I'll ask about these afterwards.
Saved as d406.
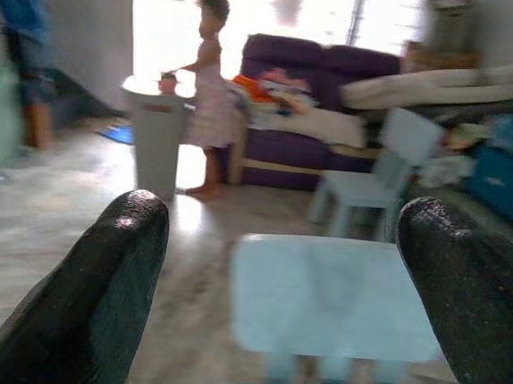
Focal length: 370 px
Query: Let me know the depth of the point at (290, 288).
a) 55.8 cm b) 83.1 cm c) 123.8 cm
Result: a
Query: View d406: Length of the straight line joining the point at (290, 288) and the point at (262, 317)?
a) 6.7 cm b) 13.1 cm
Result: a
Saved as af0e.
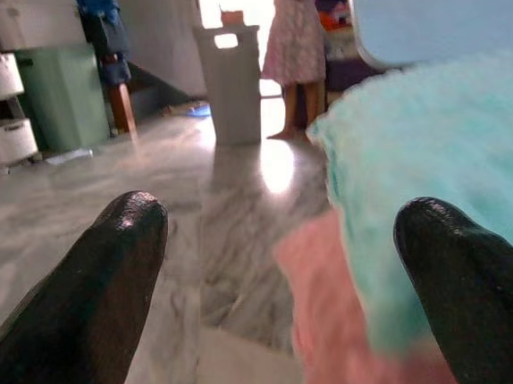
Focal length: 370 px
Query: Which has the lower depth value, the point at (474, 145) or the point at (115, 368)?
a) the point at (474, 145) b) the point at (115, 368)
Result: b
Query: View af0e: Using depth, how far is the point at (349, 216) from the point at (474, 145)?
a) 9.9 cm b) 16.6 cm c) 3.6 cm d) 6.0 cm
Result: d
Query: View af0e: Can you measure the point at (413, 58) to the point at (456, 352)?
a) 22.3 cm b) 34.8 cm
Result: b
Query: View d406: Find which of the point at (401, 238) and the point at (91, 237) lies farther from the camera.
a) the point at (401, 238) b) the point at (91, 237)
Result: a
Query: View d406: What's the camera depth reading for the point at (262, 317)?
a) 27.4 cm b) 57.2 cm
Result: b
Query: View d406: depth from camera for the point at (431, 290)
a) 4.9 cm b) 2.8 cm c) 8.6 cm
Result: c
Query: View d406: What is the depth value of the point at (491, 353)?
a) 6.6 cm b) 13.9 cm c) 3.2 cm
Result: a
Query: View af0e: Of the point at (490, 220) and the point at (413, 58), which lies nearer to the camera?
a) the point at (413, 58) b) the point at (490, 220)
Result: b
